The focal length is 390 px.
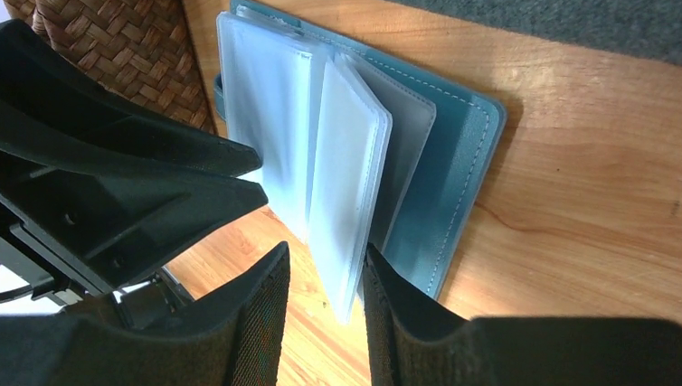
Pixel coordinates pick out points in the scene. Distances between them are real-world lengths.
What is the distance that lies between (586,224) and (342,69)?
0.094 metres

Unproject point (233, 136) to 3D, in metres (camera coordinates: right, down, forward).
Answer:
(-0.062, -0.032, 0.225)

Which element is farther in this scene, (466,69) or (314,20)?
(314,20)

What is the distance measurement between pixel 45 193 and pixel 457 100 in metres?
0.154

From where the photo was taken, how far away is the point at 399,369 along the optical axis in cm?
5.4

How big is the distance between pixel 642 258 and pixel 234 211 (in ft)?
0.508

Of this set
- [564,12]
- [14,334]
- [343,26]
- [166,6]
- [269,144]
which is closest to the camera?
[14,334]

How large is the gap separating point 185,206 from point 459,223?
0.385 feet

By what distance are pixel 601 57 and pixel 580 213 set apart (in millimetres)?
42

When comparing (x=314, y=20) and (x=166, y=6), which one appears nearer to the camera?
(x=314, y=20)

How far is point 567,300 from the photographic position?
0.389 feet

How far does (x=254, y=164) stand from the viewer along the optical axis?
0.214 m

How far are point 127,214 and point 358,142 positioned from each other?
0.106 meters

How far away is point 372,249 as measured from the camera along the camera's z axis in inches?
5.29

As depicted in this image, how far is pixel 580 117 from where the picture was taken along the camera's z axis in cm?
10.1

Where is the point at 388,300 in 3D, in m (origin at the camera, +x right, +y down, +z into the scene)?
(0.011, 0.025, 0.088)

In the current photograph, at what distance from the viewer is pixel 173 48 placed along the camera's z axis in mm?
252

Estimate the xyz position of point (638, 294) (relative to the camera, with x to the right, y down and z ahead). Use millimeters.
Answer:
(80, 27, 103)

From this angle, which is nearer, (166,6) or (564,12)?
(564,12)

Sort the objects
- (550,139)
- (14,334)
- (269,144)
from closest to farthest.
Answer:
(14,334) < (550,139) < (269,144)

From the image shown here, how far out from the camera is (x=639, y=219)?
0.321 ft

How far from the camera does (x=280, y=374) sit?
0.340 metres

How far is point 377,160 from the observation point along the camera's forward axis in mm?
129
